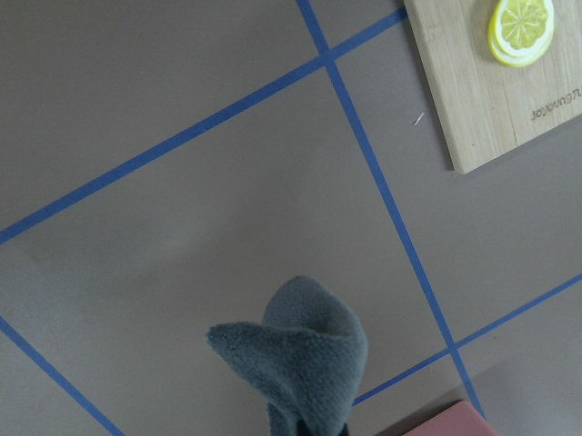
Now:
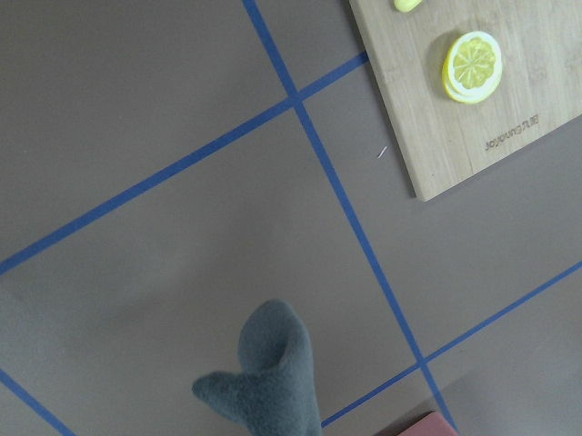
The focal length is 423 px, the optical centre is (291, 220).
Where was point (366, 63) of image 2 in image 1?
[404, 19]
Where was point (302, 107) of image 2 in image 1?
[334, 67]
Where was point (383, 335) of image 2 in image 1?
[411, 318]
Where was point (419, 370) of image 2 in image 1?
[449, 355]
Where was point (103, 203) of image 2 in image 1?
[123, 163]
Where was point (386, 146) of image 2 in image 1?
[424, 113]
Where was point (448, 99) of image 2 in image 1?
[493, 61]
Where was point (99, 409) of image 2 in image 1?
[115, 379]
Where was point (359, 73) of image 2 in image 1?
[397, 31]
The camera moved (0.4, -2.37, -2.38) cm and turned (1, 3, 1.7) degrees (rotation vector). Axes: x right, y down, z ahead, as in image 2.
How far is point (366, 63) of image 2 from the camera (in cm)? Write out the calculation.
Same point in image 1: (404, 19)
Lens distortion: small
With the camera's turn undone = (404, 19) rotated by (-1, -3, -1.7) degrees = (374, 27)
Disparity in y = 27 − 63 = -36 px
Pixels from centre = 27 − 220 = -193 px
Depth = (focal length × move down − pixels from centre × move ahead) ÷ disparity = (423 × (-2.37) − (-193) × (-2.38)) ÷ (-36) = (-1002.51 − 459.34) ÷ (-36) = -1461.85 ÷ (-36) = 40.6 cm
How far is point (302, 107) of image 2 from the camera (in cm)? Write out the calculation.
Same point in image 1: (334, 67)
Lens distortion: small
With the camera's turn undone = (334, 67) rotated by (-1, -3, -1.7) degrees = (307, 75)
Disparity in y = 75 − 107 = -32 px
Pixels from centre = 75 − 220 = -145 px
Depth = (focal length × move down − pixels from centre × move ahead) ÷ disparity = (423 × (-2.37) − (-145) × (-2.38)) ÷ (-32) = (-1002.51 − 345.1) ÷ (-32) = -1347.61 ÷ (-32) = 42.1 cm
